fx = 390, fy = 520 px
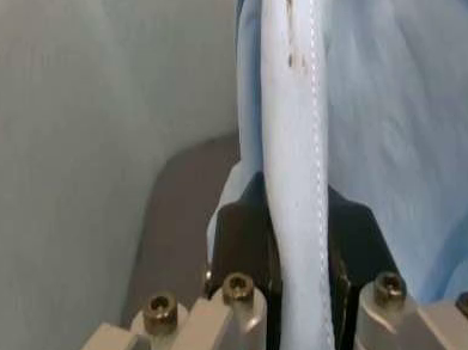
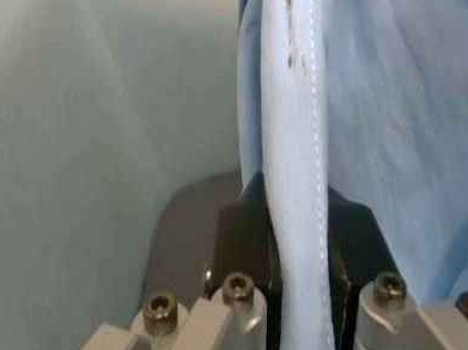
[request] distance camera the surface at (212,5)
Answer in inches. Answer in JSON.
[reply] {"estimate_in": 22.8}
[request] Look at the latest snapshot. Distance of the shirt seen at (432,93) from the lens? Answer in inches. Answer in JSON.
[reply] {"estimate_in": 6.1}
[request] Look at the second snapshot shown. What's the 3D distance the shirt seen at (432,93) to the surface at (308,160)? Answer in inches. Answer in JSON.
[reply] {"estimate_in": 3.3}
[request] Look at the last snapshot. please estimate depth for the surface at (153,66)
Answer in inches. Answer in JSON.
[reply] {"estimate_in": 23.7}
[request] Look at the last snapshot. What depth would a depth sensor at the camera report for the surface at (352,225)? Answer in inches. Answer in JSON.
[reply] {"estimate_in": 4.3}
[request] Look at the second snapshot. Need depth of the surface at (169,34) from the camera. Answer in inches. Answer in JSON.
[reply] {"estimate_in": 23.0}
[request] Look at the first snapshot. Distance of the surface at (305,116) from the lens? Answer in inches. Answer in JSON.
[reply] {"estimate_in": 4.1}
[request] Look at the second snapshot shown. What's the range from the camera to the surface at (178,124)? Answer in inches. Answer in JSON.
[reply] {"estimate_in": 25.5}
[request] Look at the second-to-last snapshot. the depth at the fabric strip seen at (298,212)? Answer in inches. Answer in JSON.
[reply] {"estimate_in": 3.9}
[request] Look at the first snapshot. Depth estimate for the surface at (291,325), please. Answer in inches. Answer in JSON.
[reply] {"estimate_in": 3.8}
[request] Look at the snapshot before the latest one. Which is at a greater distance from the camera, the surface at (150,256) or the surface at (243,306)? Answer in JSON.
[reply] {"estimate": "surface at (150,256)"}
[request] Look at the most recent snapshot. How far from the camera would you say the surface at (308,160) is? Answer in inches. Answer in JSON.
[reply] {"estimate_in": 4.1}
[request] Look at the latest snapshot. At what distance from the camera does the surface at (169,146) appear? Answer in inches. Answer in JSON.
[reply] {"estimate_in": 26.2}
